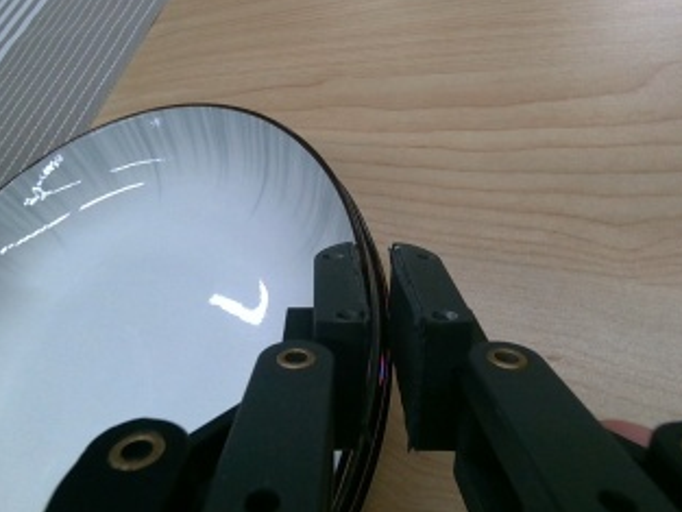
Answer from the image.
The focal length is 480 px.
Question: From the viewpoint of this shot, is point (543, 199) under 0.068 metres away?
Answer: No.

Question: Determine the distance from point (674, 105) to point (617, 214). Reply in plain English.
Answer: From point (674, 105) to point (617, 214) it is 0.045 metres.

Question: From the camera, how far is point (238, 308)? Reply in plain English.
Answer: The z-distance from the camera to point (238, 308) is 0.162 metres.

Question: Could you estimate how far point (617, 214) is from the camera? Reply in plain English.
Answer: Point (617, 214) appears at a camera distance of 0.145 metres.

Question: Out of point (674, 105) and point (157, 86), which is closer in? Reply in plain English.
Answer: Of point (674, 105) and point (157, 86), nearest the camera position is point (674, 105).

Question: nearer the camera? point (412, 386) or point (650, 232)
Reply in plain English.
Answer: In this photo, of point (412, 386) and point (650, 232), the one closer to the camera is point (412, 386).

Question: need distance point (238, 308) to point (650, 232)
Reply in plain English.
Answer: distance from point (238, 308) to point (650, 232) is roughly 0.130 metres

